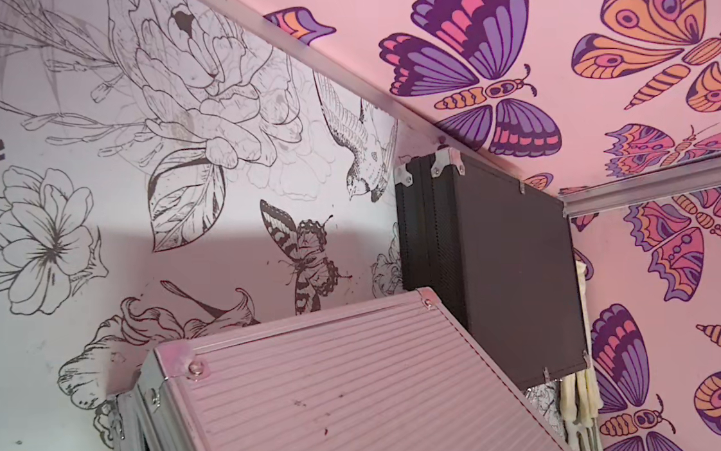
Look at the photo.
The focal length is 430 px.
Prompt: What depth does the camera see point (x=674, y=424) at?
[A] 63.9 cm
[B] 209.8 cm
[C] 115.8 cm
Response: A

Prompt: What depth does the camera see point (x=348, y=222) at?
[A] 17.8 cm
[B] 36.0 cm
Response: B

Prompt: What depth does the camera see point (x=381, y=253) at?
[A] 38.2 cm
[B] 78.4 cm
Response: A

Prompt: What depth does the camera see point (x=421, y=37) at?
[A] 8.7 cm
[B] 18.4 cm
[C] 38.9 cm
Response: C

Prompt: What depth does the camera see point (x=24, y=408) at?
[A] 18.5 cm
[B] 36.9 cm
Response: A

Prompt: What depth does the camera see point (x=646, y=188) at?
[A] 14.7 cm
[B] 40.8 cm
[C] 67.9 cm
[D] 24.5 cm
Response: C

